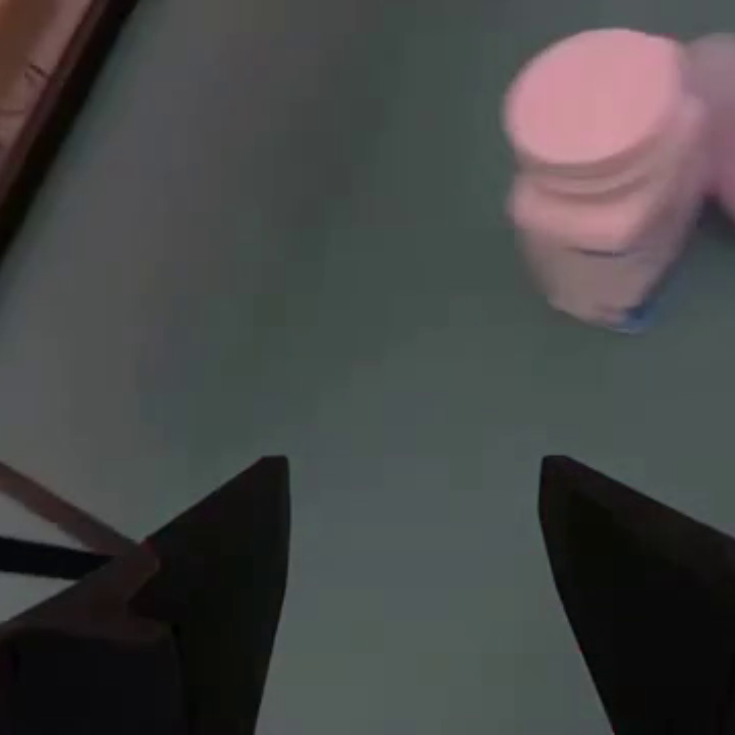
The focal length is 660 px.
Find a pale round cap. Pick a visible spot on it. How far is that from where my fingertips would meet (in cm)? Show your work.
Where the fingertips would meet: at (418, 490), depth ≈ 11.0 cm
Pale round cap: at (593, 101), depth ≈ 15.5 cm
Forward = object depth − fingertip depth = 15.5 − 11.0 = 4.5 cm
Right of the fingertips ≈ 4.6 cm
Down from the fingertips ≈ -8.4 cm
Distance = √(forward² + right² + down²) = √(4.5² + 4.6² + (-8.4)²) = 10.6 cm
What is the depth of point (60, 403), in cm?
32.0
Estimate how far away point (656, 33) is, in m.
0.252
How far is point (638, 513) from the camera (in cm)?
8.2
